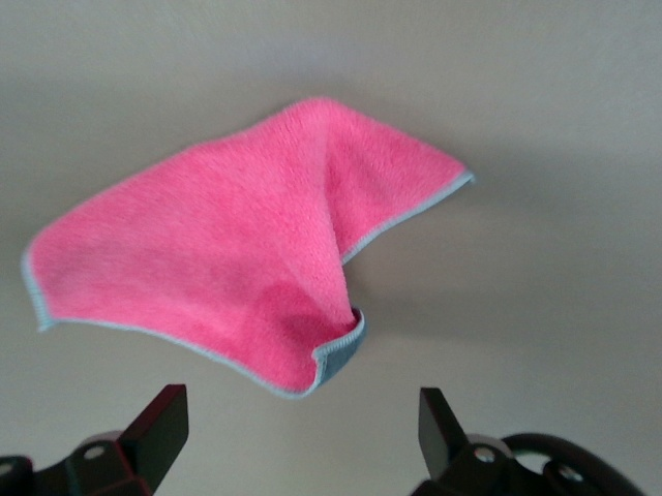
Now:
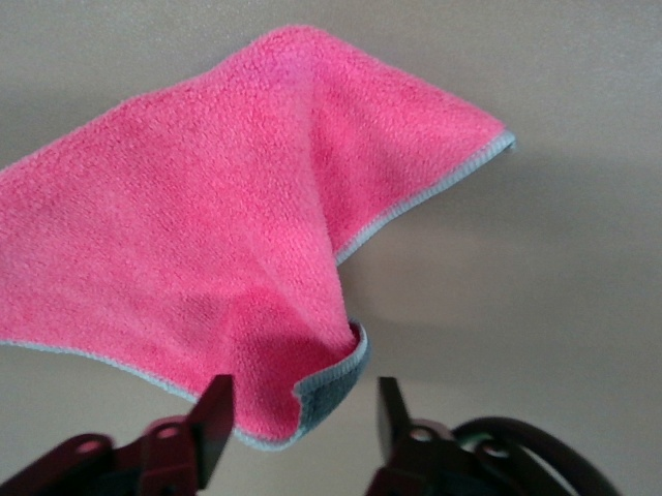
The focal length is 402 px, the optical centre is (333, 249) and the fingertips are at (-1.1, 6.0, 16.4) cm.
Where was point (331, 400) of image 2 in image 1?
[338, 362]
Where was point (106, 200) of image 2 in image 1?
[173, 217]
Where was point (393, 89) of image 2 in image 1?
[384, 142]
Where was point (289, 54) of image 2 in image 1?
[311, 119]
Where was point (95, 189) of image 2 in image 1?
[166, 209]
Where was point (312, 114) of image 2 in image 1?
[326, 157]
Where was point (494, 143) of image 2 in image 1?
[457, 179]
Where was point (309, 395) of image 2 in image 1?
[323, 357]
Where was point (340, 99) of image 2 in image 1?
[346, 147]
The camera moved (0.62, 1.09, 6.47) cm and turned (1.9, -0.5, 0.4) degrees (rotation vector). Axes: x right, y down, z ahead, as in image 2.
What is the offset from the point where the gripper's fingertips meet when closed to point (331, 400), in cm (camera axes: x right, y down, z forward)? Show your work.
Match in image 1: (338, 362)
Lens distortion: small
Corrected for the turn = (338, 362) rotated by (-1.9, 0.5, -0.4) degrees = (342, 376)
Disparity in y = 376 - 400 = -24 px
Pixels from centre = 376 - 249 = 127 px
Depth = (focal length * move down - pixels from centre * move ahead) / disparity = (402 * 1.09 - 127 * 6.47) / (-24) = (438.18 - 821.69) / (-24) = -383.51 / (-24) = 16.0 cm
Right of the camera = (x - centre x) * depth / focal length = (331 - 333) * 16.0 / 402 = -0.1 cm
Down from the camera = (y - centre y) * depth / focal length = (400 - 249) * 16.0 / 402 = 6.0 cm
Offset = (right, down, depth) - fingertips = (-0.1, 6.0, 16.0) - (-1.1, 6.0, 16.4) = (1.0, 0.0, -0.4) cm
Would the fingertips close on that exact spot? yes
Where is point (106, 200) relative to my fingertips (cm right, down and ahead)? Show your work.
Match in image 1: (173, 217)
Lens distortion: small
Corrected for the turn = (173, 217) rotated by (-1.9, 0.5, -0.4) degrees = (177, 232)
Disparity in x = 177 - 106 = 71 px
Pixels from centre = 177 - 333 = -156 px
Depth = (focal length * move right - pixels from centre * move ahead) / disparity = (402 * 0.62 - (-156) * 6.47) / 71 = (249.24 - (-1009.32)) / 71 = 1258.56 / 71 = 17.7 cm
Right of the camera = (x - centre x) * depth / focal length = (106 - 333) * 17.7 / 402 = -10.0 cm
Down from the camera = (y - centre y) * depth / focal length = (200 - 249) * 17.7 / 402 = -2.2 cm
Offset = (right, down, depth) - fingertips = (-10.0, -2.2, 17.7) - (-1.1, 6.0, 16.4) = (-8.9, -8.2, 1.3) cm
Would the fingertips close on that exact spot? no
